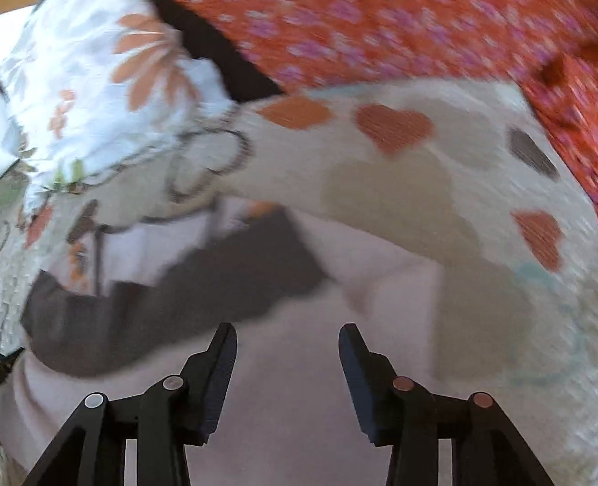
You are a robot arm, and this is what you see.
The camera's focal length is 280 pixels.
**Any idea how far the spot at pixel (343, 444) is from the spot at pixel (169, 385) in meters? Tell me briefly.**
approx 0.110 m

**Need depth of the spot at pixel (236, 483) from the camera. Answer in meters. Tell me briefly.**
Roughly 0.117 m.

**The spot at pixel (423, 55) and the spot at pixel (77, 268): which of them is farther from the lens? Answer in a sentence.**
The farther one is the spot at pixel (423, 55).

**Who's farther from the camera here, the spot at pixel (169, 385) or the spot at pixel (94, 140)? Answer in a sentence.**
My answer is the spot at pixel (94, 140).

**How far off is the spot at pixel (423, 55) from the spot at pixel (77, 268) in meters? Tell me briefly.**
roughly 0.526 m

**Could you figure out which of the spot at pixel (343, 444) and the spot at pixel (84, 242) is farther away? Answer in a sentence.**
The spot at pixel (84, 242) is the farther one.

